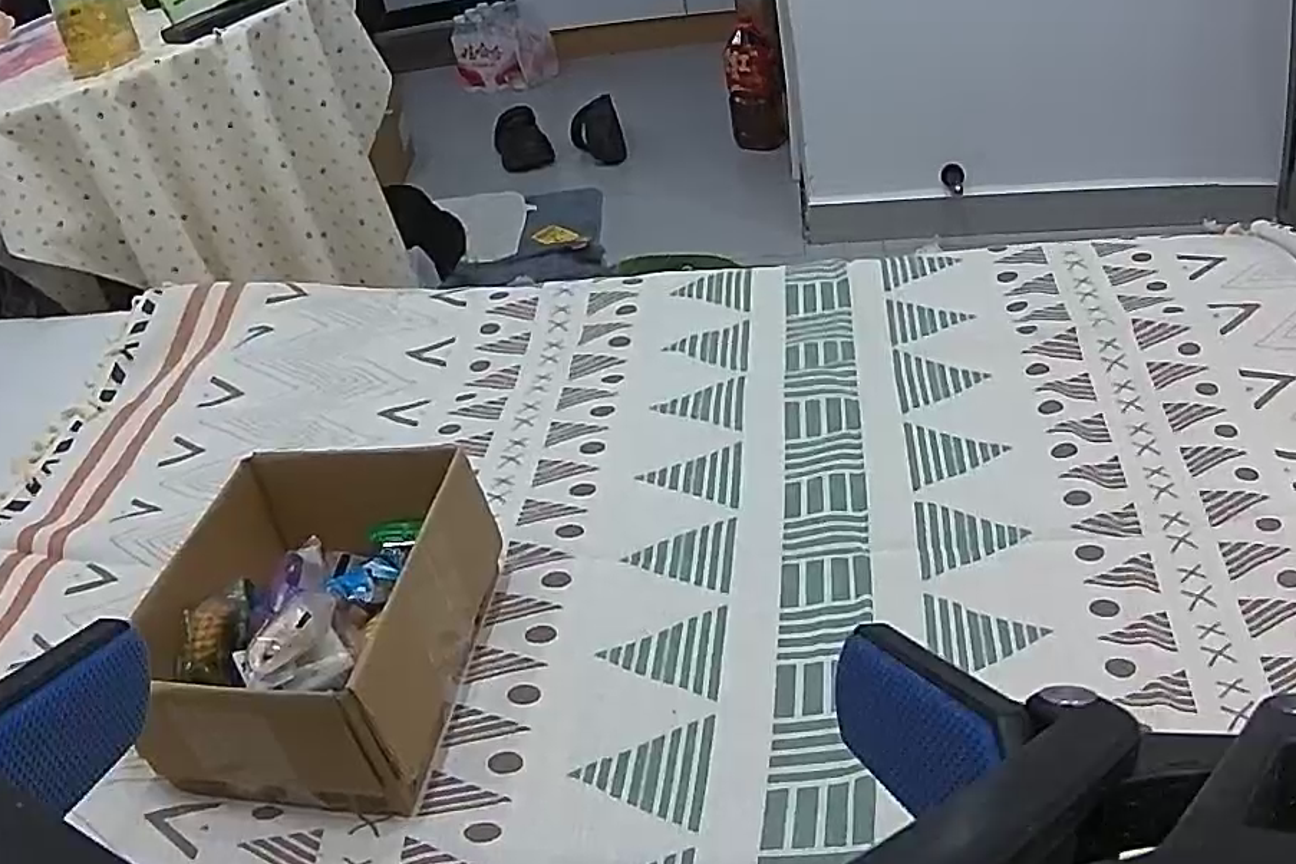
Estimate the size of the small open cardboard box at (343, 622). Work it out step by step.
Physical span ≈ 19.0 cm
Edges: (142, 599), (479, 639)
Span in pixels = √((479 − 142)² + (639 − 599)²) = 339 px
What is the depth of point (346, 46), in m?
1.276
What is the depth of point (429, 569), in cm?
54.9
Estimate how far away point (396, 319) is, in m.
0.990
